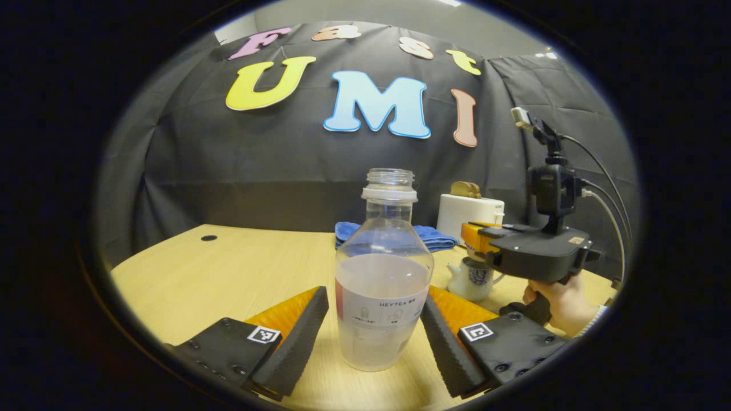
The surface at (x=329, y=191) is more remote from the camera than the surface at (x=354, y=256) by 0.445 metres.
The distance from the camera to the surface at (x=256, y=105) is 0.468 metres.
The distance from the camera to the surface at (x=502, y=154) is 0.648 metres.
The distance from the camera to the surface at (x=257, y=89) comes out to 0.456 metres.
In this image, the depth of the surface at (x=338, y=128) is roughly 0.523 metres.
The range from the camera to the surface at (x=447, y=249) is 0.465 metres.
